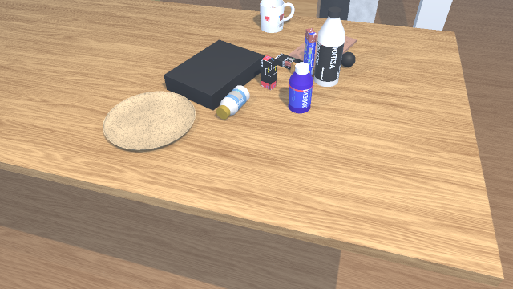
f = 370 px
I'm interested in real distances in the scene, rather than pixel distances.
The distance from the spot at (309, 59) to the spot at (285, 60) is 0.09 m.
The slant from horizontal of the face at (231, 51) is 0°.
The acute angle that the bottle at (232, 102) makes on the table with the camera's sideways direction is 61°.
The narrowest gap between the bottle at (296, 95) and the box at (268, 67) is 0.07 m.
